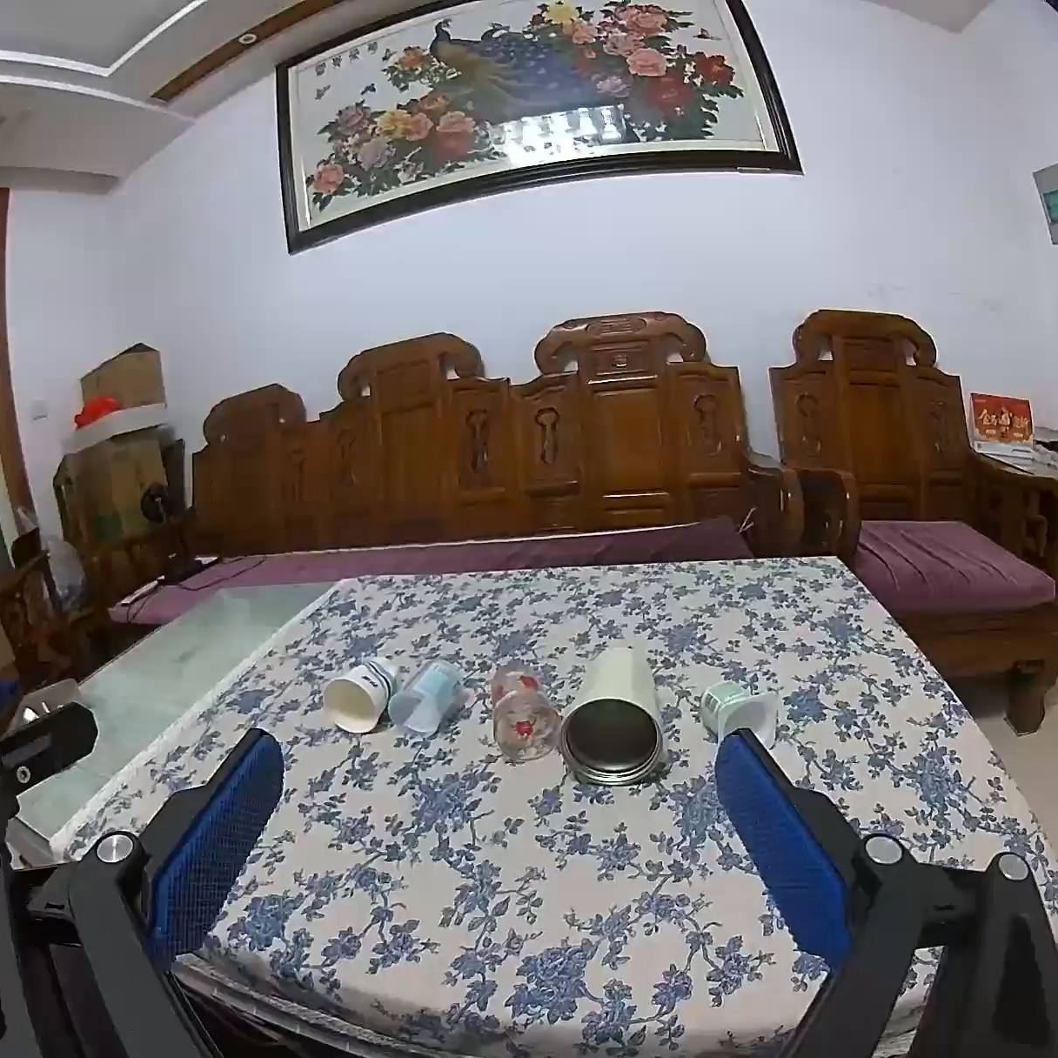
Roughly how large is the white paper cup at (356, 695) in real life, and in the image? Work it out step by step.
Actual size ≈ 9.3 cm
Opposite edges: (339, 727), (377, 658)
Size in the image = √((377 − 339)² + (727 − 658)²) = 79 px
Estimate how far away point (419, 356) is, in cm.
164.5
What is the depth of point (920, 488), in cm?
125.0
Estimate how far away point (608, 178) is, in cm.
130.7
